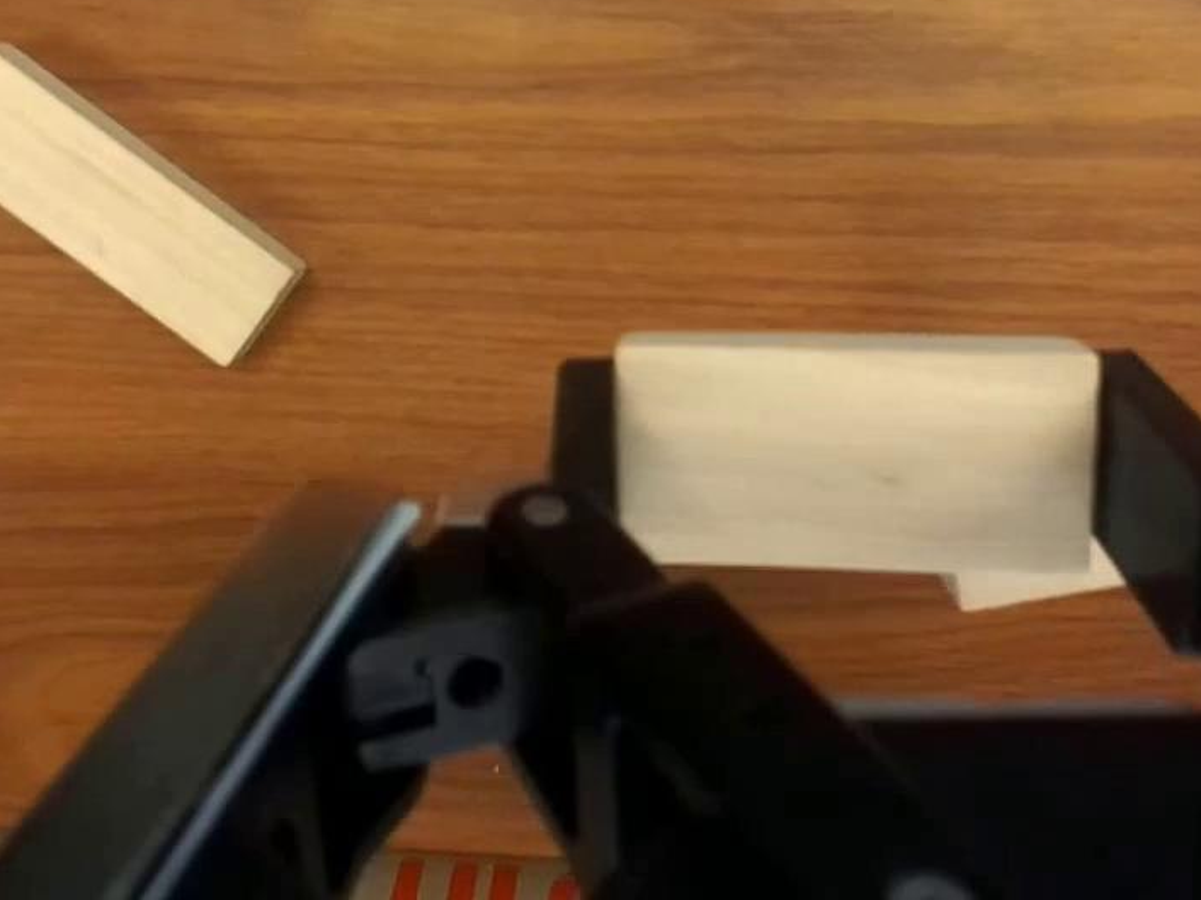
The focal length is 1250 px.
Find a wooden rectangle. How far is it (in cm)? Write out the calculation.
Location: (31, 145)
Edges: (68, 256), (147, 147)
Span in pixels = √((147 − 68)² + (256 − 147)²) = 135 px
Actual span ≈ 3.2 cm
Depth = focal length × actual span / span in pixels = 1250 × 3.2 / 135 = 29.6 cm
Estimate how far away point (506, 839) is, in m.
0.342
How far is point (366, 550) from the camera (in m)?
0.112
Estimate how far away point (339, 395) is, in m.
0.322
